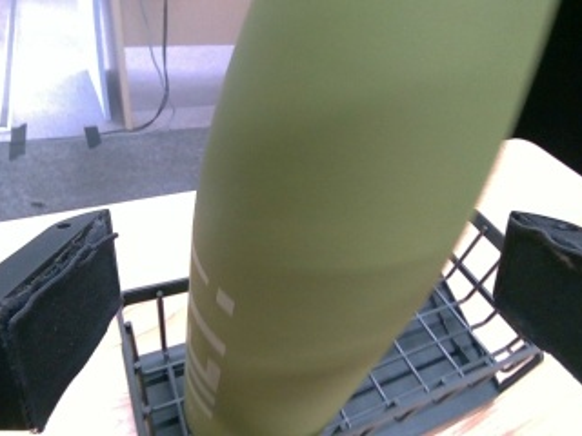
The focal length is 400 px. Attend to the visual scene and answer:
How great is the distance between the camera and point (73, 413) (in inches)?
9.02

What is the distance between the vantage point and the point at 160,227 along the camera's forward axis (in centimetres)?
35.0

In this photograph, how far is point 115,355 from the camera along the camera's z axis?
25.9 centimetres

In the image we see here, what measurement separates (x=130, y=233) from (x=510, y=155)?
0.49m

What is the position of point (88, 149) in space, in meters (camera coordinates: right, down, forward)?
(-0.727, -0.245, 1.367)

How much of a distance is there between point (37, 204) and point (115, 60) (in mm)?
643

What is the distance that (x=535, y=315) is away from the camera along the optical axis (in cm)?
8.2

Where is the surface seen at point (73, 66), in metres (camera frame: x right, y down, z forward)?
(-1.010, -0.706, 1.762)

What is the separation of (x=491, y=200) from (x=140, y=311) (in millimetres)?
393

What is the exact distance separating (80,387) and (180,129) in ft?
4.68

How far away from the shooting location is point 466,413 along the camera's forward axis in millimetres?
268

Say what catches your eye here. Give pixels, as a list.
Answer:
- bottle (335, 226)

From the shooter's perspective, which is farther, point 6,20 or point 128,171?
point 6,20

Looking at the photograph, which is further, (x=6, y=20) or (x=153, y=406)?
(x=6, y=20)

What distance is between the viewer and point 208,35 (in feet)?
5.14

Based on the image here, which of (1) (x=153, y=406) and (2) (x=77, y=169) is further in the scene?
(2) (x=77, y=169)

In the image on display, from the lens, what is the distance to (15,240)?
0.31m

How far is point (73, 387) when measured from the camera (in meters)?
0.24
